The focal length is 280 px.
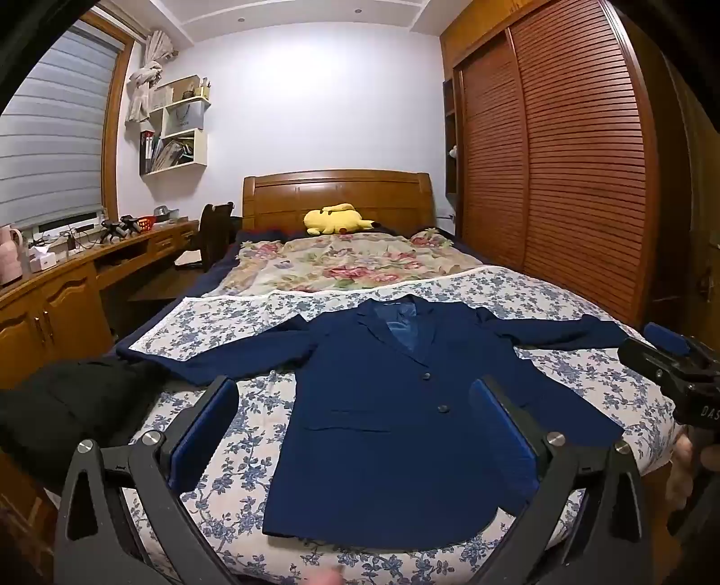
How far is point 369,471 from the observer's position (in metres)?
0.298

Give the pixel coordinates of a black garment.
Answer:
[68,405]

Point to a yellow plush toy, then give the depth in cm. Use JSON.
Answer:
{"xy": [335, 219], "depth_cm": 182.5}

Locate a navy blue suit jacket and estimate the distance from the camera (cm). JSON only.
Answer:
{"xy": [378, 405], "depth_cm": 42.3}

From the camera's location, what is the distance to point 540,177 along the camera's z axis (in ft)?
3.169

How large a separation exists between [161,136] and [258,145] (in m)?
0.844

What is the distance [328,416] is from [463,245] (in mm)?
1547

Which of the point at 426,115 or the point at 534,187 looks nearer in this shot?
the point at 534,187

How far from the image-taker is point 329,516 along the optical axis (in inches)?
9.05

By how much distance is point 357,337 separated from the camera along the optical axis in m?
0.636

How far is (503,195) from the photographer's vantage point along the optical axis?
128.2 cm

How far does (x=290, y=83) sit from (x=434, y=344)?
2257 millimetres

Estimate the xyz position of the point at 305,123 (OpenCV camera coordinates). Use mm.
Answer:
(-378, -1404, 1823)

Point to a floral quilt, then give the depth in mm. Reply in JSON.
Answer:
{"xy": [342, 261], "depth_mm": 1427}

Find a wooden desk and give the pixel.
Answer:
[68,279]

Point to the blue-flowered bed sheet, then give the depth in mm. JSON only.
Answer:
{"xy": [585, 373], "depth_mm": 431}

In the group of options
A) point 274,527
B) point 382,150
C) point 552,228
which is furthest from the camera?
point 382,150

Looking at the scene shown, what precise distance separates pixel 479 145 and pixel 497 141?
0.701 feet

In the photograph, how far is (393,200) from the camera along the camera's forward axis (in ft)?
6.637

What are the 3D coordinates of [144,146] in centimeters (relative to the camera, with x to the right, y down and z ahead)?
(-166.9, -124.3, 146.6)

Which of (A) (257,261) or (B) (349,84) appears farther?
(B) (349,84)

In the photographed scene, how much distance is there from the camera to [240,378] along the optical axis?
491 millimetres

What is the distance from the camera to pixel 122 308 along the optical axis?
1105mm
